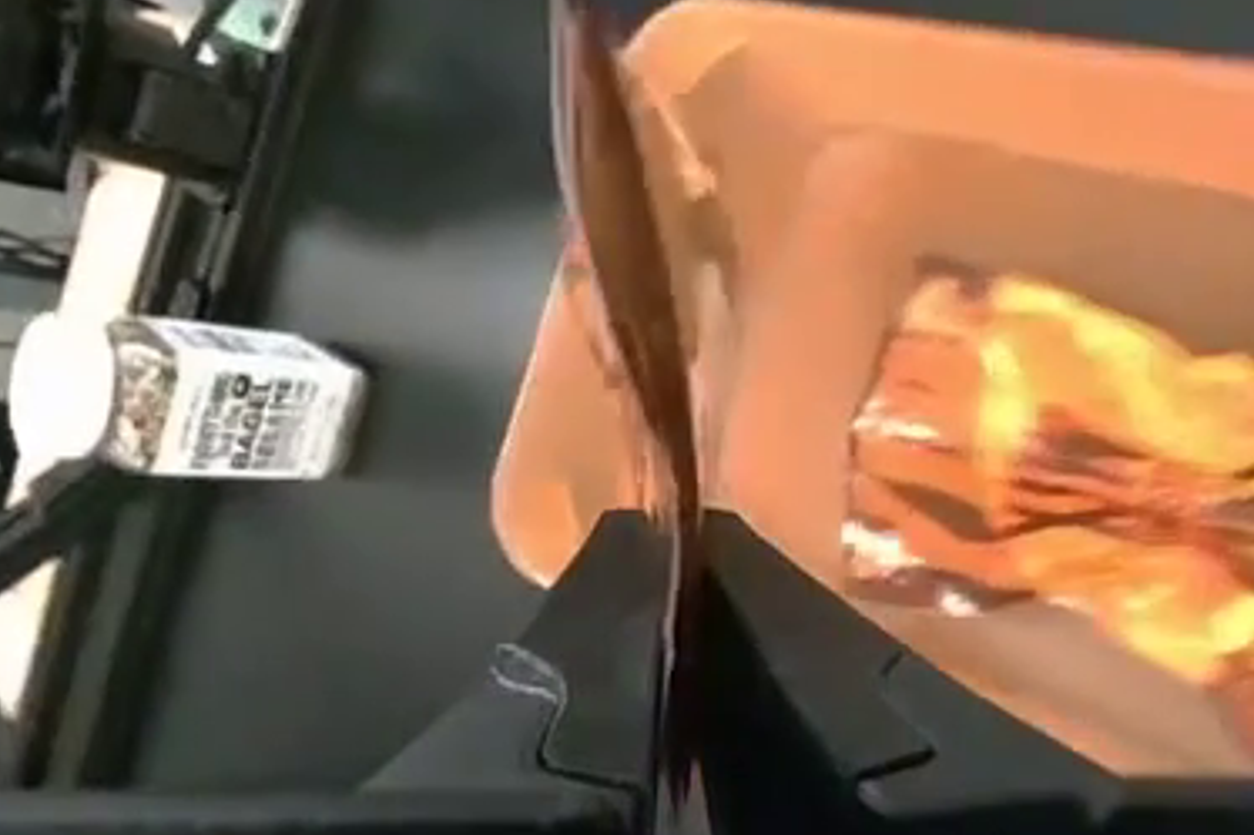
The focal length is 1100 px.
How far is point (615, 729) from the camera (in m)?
0.064
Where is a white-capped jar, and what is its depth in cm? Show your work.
Pixel: (182, 400)
Opposite edges: (12, 387), (357, 409)
Size in the image = sqrt((357 - 12)^2 + (409 - 387)^2) = 346 px
Actual size: about 11.0 cm
Depth = focal length * actual size / size in the image = 1100 * 11.0 / 346 = 35.0 cm
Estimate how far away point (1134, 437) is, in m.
0.187
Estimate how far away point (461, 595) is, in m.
0.353
